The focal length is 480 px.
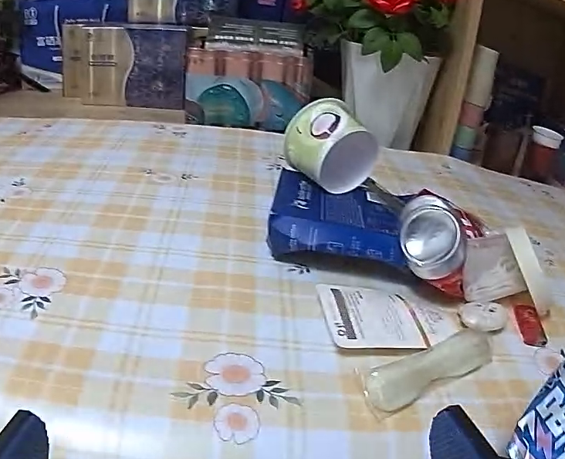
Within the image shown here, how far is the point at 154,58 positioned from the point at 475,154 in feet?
2.083

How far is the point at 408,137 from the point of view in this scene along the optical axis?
2.656 ft

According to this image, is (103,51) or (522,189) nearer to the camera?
(522,189)

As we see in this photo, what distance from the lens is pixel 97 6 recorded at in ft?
2.920

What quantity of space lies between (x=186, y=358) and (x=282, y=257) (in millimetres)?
152

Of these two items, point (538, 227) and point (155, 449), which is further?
point (538, 227)

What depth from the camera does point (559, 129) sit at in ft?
3.041

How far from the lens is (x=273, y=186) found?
0.557 m

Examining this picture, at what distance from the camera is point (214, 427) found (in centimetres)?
25.1

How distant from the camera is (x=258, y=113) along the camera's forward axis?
748 mm

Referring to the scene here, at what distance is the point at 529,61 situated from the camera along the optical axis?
1007 mm

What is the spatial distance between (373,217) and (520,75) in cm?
81.0

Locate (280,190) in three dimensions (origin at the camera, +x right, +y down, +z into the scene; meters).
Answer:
(-0.002, -0.036, 0.441)

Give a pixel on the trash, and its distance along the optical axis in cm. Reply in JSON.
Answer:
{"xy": [409, 257], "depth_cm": 37.5}

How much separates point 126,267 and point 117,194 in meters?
0.143

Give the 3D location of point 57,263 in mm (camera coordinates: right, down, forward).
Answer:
(-186, 26, 362)

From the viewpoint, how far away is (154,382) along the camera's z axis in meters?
0.272

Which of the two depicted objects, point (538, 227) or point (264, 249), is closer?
point (264, 249)
